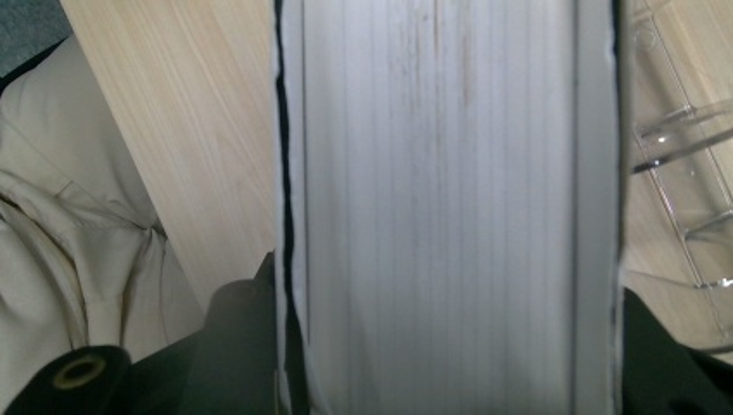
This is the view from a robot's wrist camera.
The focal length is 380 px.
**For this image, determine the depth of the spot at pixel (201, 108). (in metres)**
0.291m or so.

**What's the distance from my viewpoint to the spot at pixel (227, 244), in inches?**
Somewhere near 11.5in.

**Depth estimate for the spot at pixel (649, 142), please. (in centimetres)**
Roughly 26.9cm from the viewpoint.

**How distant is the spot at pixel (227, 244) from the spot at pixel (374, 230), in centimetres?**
About 25.4cm, straight-line.

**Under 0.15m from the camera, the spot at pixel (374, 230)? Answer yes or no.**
yes

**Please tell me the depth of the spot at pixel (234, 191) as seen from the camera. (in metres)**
Estimated at 0.290m.

